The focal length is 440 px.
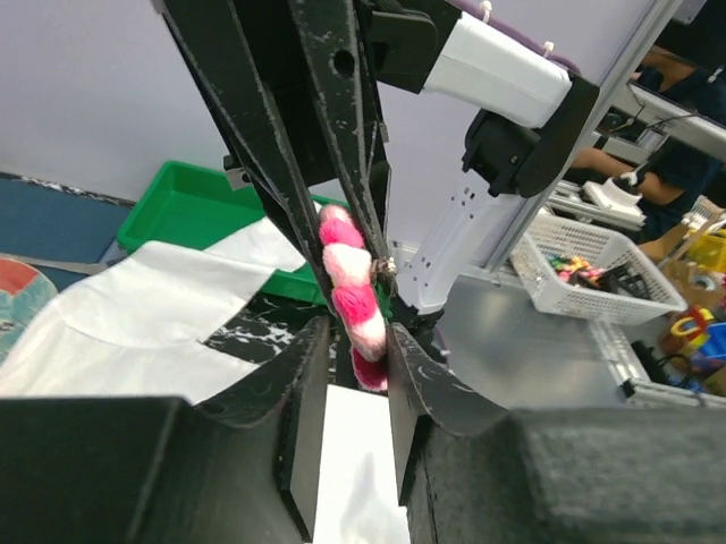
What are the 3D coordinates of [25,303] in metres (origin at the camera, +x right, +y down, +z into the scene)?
(-0.445, 0.035, 0.573)

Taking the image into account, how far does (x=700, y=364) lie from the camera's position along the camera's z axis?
213.1 cm

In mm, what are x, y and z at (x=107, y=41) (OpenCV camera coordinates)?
(-403, -368, 684)

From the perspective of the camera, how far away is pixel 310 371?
10.2 centimetres

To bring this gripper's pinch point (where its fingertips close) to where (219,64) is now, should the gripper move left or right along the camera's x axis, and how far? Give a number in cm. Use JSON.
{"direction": "left", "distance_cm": 4.7}

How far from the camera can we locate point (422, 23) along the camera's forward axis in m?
0.255

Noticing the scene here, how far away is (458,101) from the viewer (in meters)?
0.757

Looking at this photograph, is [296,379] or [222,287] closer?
[296,379]

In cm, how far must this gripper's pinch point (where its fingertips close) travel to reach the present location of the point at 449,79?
25.0

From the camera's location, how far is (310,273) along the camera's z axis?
2.598 feet

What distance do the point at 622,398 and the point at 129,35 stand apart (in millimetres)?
1038

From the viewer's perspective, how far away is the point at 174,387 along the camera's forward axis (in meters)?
0.559

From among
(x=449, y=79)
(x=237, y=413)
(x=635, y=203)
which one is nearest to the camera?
(x=237, y=413)

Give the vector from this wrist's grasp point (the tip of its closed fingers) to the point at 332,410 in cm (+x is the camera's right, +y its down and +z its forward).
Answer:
(-4.2, 16.6, 45.8)

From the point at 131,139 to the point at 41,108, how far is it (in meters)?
0.144

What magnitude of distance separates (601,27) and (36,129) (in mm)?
956

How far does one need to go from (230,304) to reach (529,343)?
0.549 m

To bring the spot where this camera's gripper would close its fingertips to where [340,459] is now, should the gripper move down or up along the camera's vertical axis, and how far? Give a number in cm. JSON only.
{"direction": "down", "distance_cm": 21.2}

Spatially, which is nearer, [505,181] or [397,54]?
[397,54]

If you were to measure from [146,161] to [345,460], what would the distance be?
0.644m

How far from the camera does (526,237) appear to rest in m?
0.914

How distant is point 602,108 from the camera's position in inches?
29.01

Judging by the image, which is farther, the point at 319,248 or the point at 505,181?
the point at 505,181

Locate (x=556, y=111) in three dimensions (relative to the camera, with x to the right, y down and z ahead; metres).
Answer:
(0.180, -0.155, 0.413)

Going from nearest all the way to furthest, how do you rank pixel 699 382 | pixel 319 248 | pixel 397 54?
pixel 319 248 → pixel 397 54 → pixel 699 382

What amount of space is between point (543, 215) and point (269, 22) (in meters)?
0.995

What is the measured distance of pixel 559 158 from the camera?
447 millimetres
